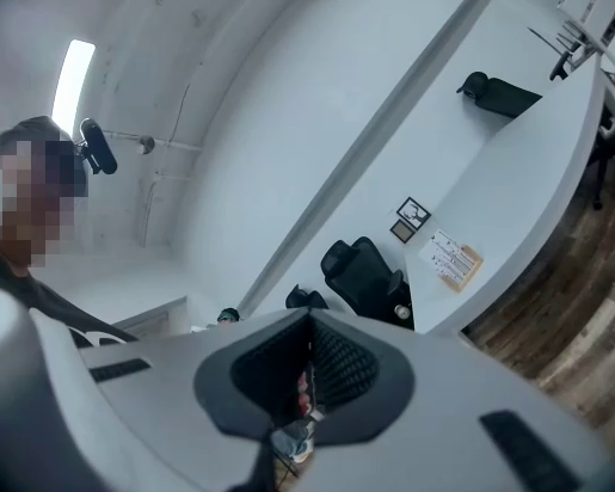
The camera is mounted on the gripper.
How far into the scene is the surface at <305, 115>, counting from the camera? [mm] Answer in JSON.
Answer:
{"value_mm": 1130}
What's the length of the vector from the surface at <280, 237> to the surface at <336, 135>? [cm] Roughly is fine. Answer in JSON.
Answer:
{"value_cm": 90}
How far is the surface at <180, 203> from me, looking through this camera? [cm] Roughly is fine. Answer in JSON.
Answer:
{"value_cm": 214}
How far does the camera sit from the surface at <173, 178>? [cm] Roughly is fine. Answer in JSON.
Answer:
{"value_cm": 177}
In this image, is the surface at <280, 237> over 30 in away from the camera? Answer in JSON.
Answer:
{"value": true}
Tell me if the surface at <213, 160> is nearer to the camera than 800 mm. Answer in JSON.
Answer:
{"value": false}
